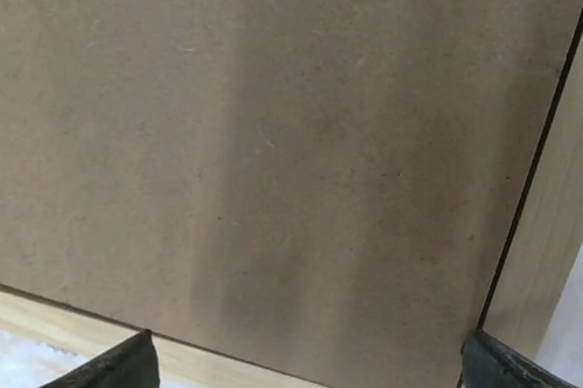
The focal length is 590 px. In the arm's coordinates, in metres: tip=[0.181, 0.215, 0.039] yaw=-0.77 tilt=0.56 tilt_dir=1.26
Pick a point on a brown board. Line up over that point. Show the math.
Brown board: pixel (185, 127)
Where the gripper would land: (332, 304)
Error right in the image ≈ -0.041 m
Error up in the image ≈ 0.048 m
Image right, in the arm's axes = (cos(yaw), sin(yaw)) = (cos(-0.77), sin(-0.77)) = (0.718, -0.696)
Image up, in the arm's axes = (-sin(yaw), cos(yaw)) = (0.696, 0.718)
Move = error right · image right + error up · image up = -0.041 · (0.718, -0.696) + 0.048 · (0.696, 0.718) = (0.004, 0.063) m
New position = tip + move = (0.181, 0.215) + (0.004, 0.063) = (0.185, 0.278) m
Length of the move = √(0.004² + 0.063²) = 0.063 m
Lined up already (within 0.02 m)? 0.063 ≥ 0.02, so no
